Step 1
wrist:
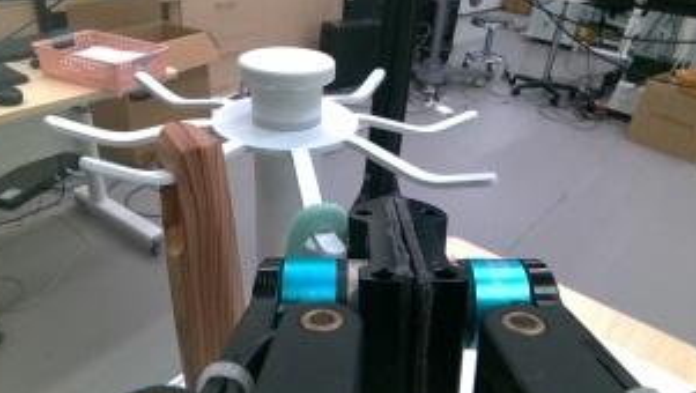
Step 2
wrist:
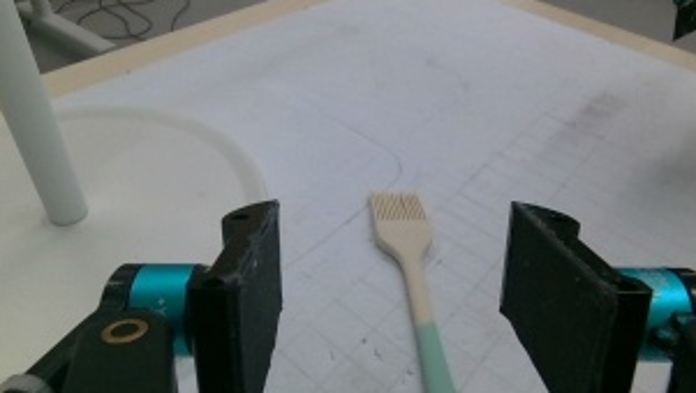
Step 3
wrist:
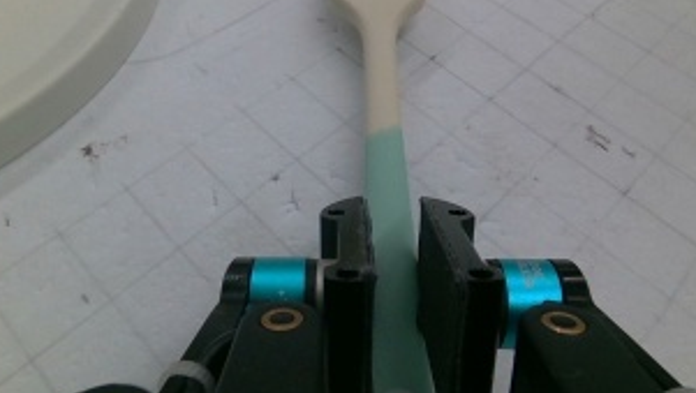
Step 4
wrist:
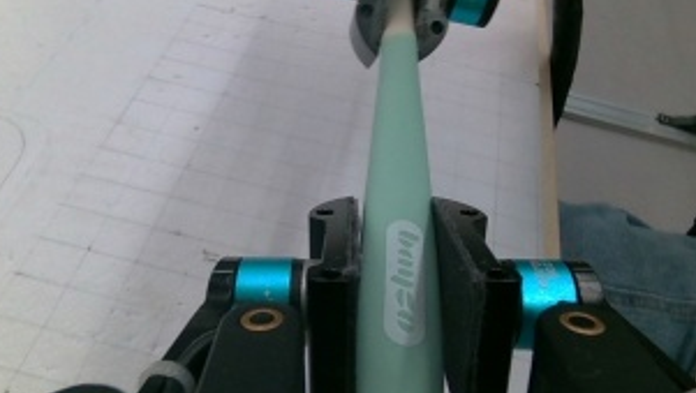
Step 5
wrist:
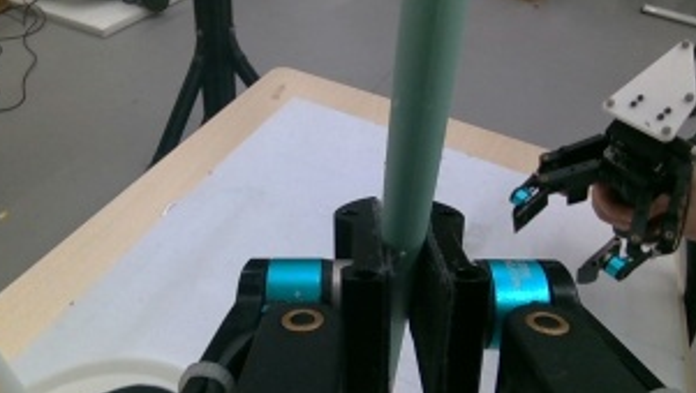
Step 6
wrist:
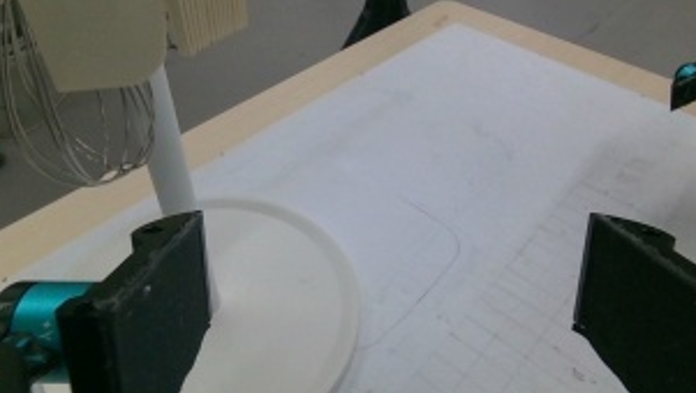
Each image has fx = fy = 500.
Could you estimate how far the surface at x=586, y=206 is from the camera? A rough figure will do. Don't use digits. Forty-four centimetres.
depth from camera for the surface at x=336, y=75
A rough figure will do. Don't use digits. Sixty centimetres.
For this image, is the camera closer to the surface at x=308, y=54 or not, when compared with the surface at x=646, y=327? No.
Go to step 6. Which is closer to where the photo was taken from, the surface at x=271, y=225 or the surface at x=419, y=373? The surface at x=419, y=373.
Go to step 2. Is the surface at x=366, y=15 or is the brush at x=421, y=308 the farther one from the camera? The surface at x=366, y=15.
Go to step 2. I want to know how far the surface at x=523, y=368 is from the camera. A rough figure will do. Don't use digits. Twenty-three centimetres.
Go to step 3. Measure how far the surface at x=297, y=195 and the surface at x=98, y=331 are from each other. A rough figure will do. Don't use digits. Six centimetres.
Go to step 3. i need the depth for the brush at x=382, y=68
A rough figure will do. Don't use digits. Fourteen centimetres.
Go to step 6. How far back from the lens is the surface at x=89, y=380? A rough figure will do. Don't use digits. Six centimetres.
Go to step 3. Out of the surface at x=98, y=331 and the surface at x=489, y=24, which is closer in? The surface at x=98, y=331.
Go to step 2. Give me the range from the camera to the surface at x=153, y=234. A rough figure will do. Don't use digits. Twenty-five centimetres.
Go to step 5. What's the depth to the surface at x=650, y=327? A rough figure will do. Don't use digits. Forty-seven centimetres.
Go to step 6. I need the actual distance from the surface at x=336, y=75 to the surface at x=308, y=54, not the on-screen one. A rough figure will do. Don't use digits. One hundred thirty-four centimetres.
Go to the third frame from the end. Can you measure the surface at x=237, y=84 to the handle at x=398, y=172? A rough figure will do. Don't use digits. Twenty-two centimetres.
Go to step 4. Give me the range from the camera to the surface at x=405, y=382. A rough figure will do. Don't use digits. Eight centimetres.
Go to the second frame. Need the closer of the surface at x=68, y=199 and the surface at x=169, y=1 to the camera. The surface at x=68, y=199.
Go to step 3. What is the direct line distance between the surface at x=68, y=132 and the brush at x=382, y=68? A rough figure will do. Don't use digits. Nine centimetres.
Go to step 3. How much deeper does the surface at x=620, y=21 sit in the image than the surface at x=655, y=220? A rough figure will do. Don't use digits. Four centimetres.
